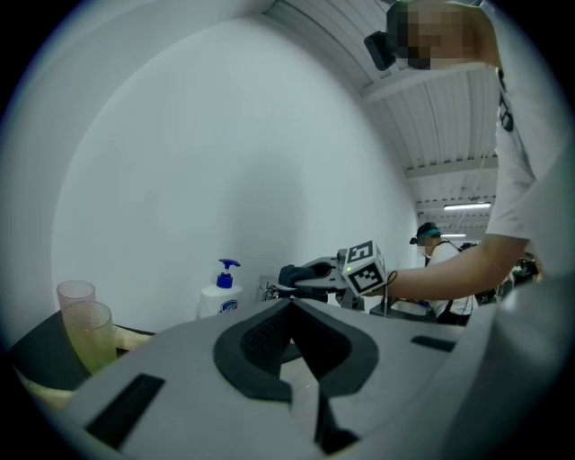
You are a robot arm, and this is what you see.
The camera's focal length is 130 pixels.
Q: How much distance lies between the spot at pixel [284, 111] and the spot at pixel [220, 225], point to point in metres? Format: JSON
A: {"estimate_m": 0.464}
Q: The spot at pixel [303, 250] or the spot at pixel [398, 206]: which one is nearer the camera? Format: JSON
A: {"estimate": "spot at pixel [303, 250]"}
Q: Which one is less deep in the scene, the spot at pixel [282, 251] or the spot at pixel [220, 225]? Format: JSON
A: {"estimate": "spot at pixel [220, 225]"}
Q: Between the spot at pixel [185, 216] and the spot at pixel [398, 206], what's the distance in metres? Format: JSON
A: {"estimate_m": 1.815}
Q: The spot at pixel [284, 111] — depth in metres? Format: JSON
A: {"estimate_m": 0.407}
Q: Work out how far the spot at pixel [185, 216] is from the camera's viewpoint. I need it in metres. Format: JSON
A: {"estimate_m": 0.252}
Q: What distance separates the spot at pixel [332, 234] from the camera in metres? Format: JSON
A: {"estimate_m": 0.531}
